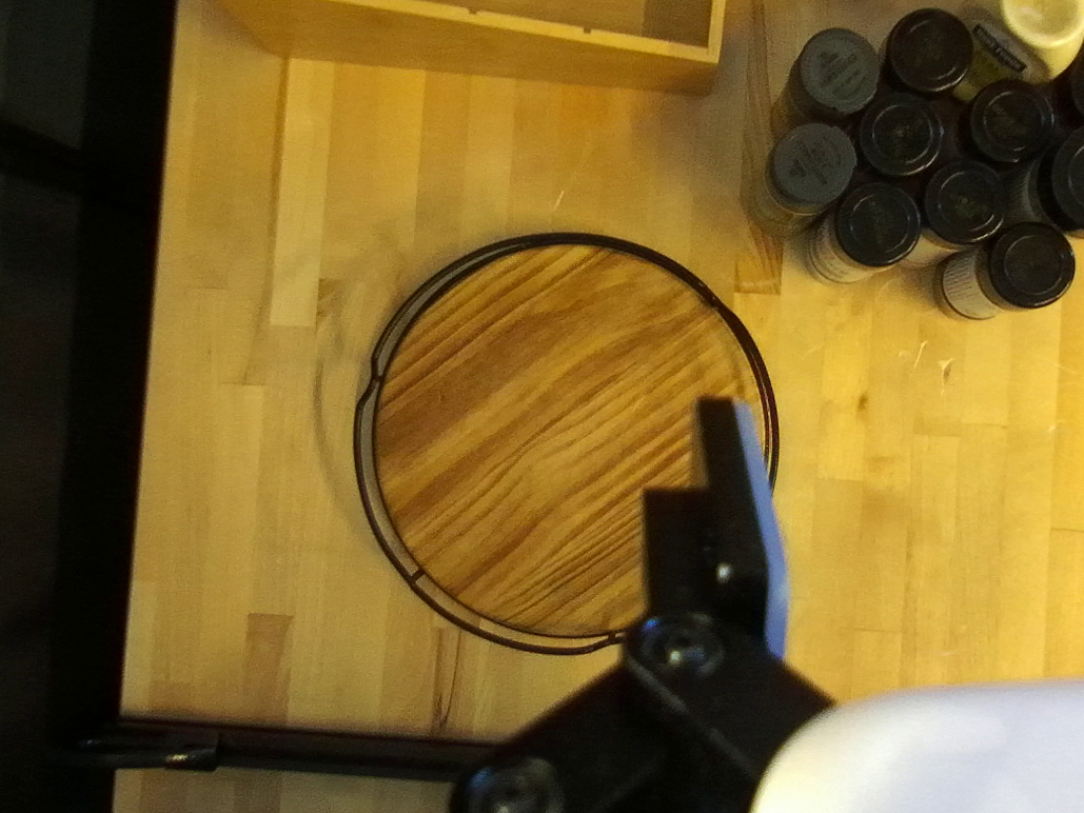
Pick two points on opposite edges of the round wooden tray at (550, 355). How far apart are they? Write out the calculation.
Physical span ≈ 24.4 cm
Opposite edges: (408, 580), (693, 275)
Apparent span = √((693 − 408)² + (580 − 275)²) = 417 px
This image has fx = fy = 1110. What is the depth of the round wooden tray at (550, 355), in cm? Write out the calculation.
Depth = focal length × physical span / apparent span = 1110 × 24.4 / 417 = 64.9 cm
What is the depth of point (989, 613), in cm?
66.6
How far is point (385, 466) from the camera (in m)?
0.649
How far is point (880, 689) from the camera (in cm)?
66.6
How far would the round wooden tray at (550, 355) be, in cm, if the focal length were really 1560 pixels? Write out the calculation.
Depth = focal length × physical span / apparent span = 1560 × 24.4 / 417 = 91.3 cm
